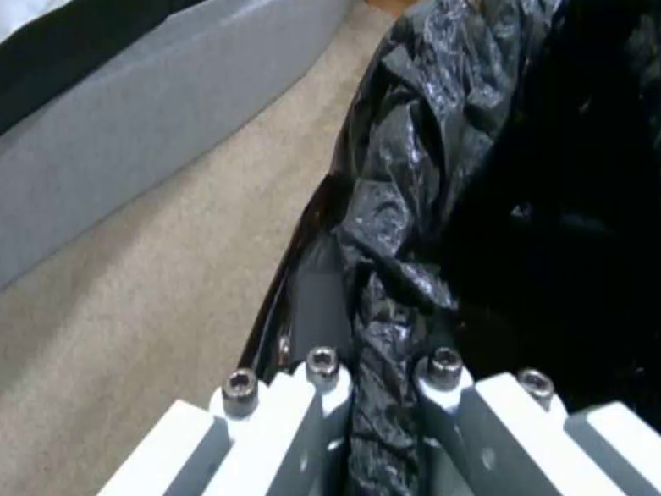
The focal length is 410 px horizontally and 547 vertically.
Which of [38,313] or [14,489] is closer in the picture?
[14,489]

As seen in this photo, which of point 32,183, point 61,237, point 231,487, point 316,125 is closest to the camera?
point 231,487

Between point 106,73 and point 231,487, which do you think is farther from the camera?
point 106,73

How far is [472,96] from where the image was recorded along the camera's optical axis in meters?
0.157

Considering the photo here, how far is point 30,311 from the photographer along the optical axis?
1.671ft

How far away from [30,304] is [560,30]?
60.1cm

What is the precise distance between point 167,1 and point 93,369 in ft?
1.232

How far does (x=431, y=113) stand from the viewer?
0.478 ft

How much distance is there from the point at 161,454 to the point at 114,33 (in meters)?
0.522

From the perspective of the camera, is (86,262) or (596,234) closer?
(596,234)

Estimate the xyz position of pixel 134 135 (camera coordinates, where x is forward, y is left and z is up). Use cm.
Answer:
(57.4, 27.4, 11.9)

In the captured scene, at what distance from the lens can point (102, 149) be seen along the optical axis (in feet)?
1.772

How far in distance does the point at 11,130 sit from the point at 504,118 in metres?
0.487

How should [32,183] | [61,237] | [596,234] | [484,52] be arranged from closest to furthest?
[484,52], [596,234], [32,183], [61,237]

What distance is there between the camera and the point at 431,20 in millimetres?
157

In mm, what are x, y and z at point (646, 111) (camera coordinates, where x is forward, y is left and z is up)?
(182, -137, 44)

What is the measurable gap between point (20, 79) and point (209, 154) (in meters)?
0.338

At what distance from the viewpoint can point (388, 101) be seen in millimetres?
149

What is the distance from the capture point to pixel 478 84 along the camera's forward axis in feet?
0.524

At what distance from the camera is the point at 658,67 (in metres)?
0.175

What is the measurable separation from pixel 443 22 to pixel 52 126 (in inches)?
18.76

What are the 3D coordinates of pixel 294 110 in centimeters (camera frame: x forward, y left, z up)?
(83.3, 7.1, 20.7)

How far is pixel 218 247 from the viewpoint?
62.7 cm
